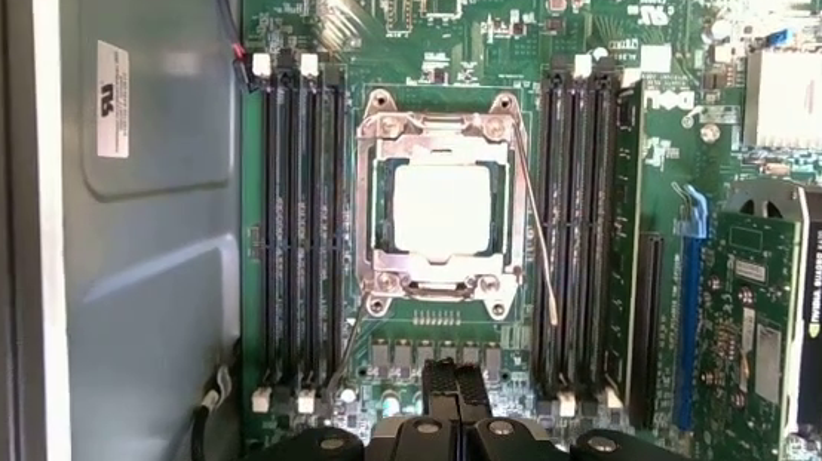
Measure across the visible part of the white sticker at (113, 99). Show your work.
Physical size ≈ 3.0 cm
Opposite edges: (113, 46), (113, 156)
Apparent size = 156 − 46 = 110 px
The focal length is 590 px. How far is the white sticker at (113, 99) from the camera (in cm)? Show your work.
Depth = focal length × physical size / apparent size = 590 × 3.0 / 110 = 16.1 cm
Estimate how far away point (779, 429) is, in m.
0.199
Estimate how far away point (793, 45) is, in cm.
25.6
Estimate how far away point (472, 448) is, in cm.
11.0
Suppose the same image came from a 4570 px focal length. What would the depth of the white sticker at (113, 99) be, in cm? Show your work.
Depth = focal length × physical size / apparent size = 4570 × 3.0 / 110 = 124.6 cm
